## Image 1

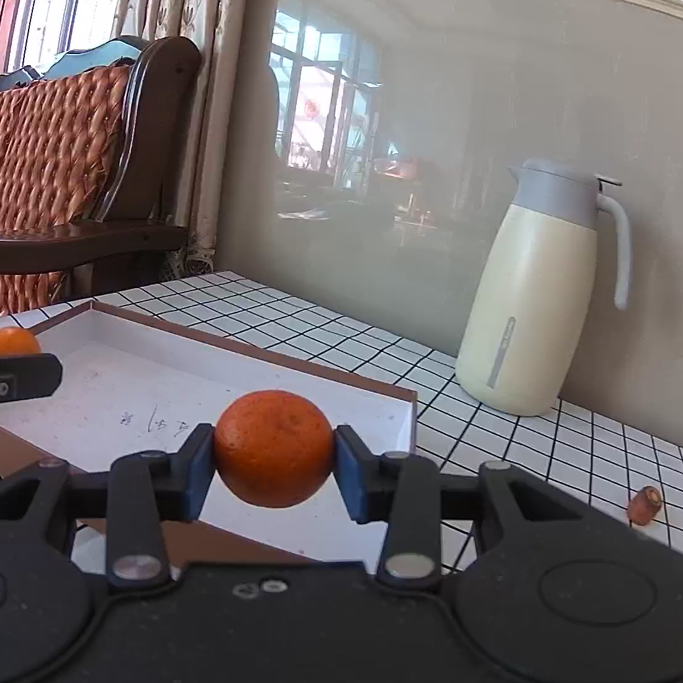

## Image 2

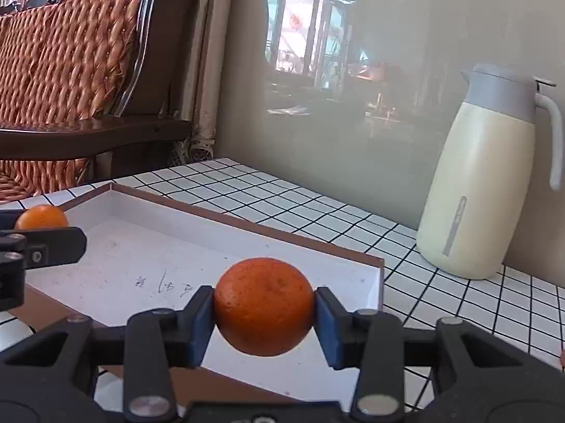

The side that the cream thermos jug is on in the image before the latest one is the right.
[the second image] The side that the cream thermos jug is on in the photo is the right.
